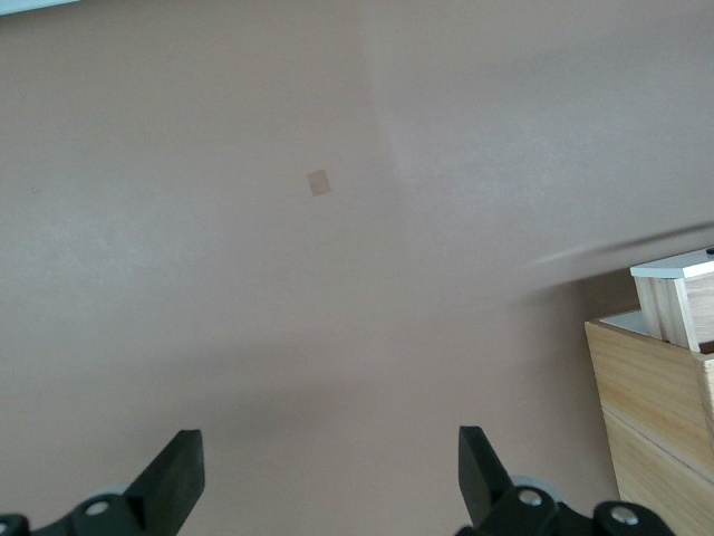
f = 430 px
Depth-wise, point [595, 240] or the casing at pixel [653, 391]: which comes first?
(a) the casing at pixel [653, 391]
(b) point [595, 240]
a
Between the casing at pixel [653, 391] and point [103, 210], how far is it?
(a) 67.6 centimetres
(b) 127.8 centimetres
a
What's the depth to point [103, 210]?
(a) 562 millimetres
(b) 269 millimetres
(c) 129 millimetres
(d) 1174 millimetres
a
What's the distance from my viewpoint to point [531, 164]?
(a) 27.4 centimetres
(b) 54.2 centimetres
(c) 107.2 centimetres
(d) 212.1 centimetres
b
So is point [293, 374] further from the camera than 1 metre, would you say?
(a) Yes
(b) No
b
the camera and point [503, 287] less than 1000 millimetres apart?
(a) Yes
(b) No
a
